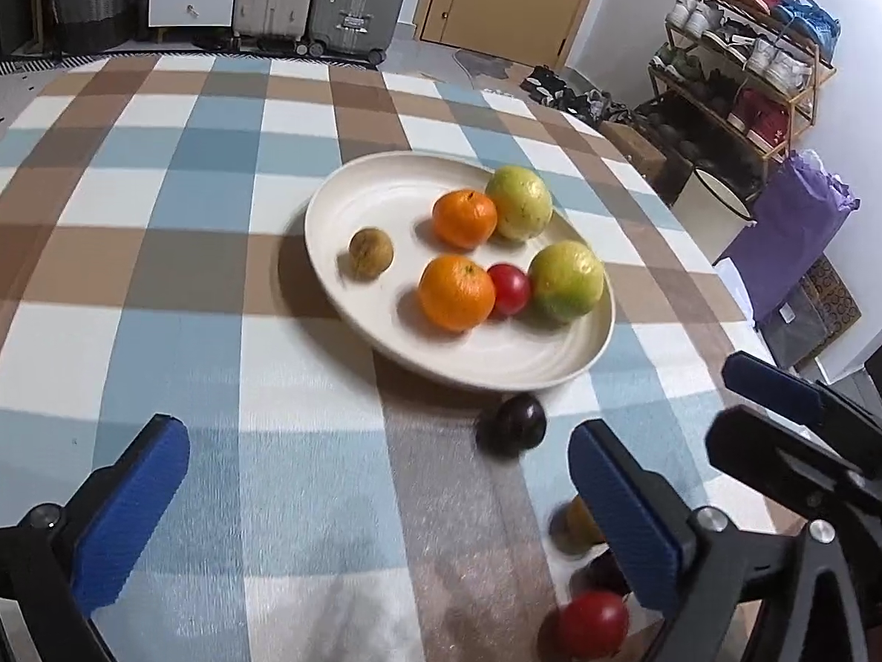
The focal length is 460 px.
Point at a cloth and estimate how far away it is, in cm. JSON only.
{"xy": [335, 604], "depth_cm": 14.4}
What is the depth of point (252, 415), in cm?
19.3
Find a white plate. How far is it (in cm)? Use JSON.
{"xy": [388, 192], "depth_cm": 31.4}
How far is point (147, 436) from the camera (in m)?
0.093
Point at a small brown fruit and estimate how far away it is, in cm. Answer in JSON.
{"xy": [372, 252], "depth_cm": 24.8}
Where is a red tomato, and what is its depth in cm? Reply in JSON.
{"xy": [511, 282], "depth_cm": 25.0}
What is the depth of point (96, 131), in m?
0.311
